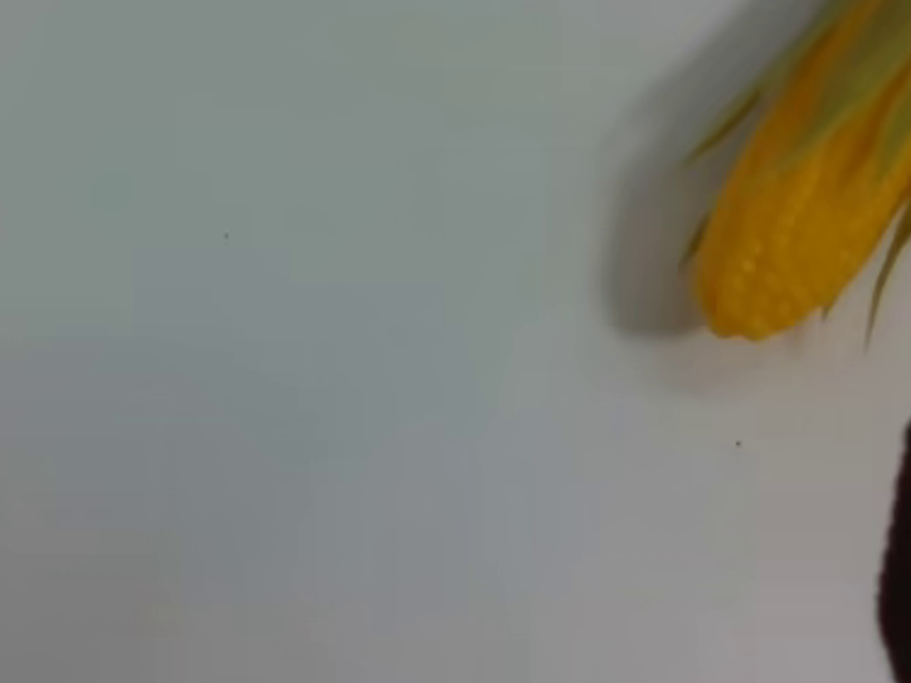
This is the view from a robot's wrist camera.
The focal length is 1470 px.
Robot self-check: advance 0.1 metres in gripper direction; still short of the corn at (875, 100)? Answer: yep
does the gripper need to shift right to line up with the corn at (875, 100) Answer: yep
